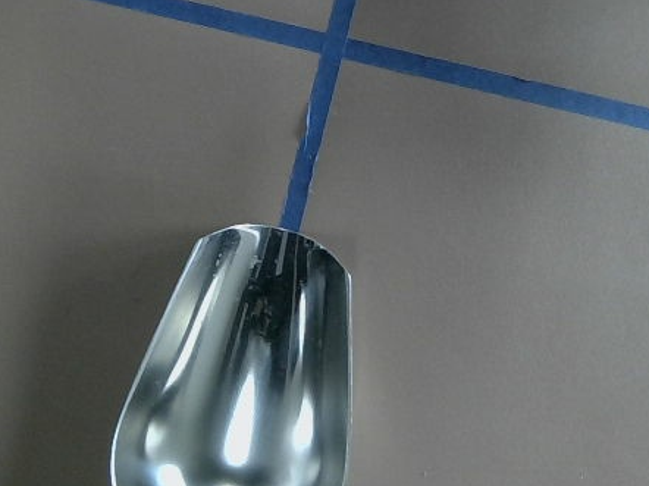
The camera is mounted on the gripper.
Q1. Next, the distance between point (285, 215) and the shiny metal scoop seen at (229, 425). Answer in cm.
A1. ~9.8 centimeters

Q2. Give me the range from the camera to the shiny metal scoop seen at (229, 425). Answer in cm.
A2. ~29.3 centimeters

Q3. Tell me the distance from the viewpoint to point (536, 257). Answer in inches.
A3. ~12.7 inches

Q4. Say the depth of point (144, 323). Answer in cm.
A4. ~31.8 centimeters

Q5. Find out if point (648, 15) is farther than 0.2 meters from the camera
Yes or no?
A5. yes

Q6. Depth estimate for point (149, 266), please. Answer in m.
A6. ~0.318 meters

